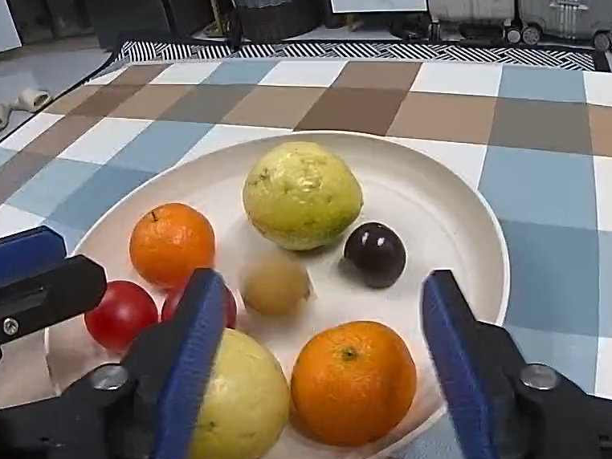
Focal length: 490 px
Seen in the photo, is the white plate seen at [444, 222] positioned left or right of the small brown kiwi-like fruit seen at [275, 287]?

right

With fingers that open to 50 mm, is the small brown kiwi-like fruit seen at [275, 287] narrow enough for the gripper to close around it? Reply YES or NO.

YES

